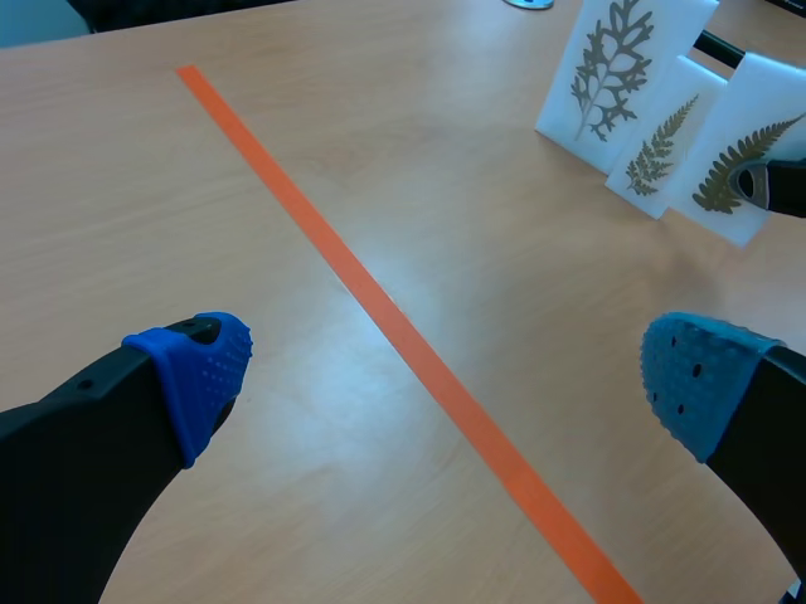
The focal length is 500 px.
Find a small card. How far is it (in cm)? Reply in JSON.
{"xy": [661, 146], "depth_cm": 36.7}
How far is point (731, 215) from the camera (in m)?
0.34
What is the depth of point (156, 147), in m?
0.37
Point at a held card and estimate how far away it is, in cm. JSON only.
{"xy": [746, 156], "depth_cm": 31.1}
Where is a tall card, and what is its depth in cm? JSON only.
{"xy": [613, 74], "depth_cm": 38.0}
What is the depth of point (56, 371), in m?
0.27
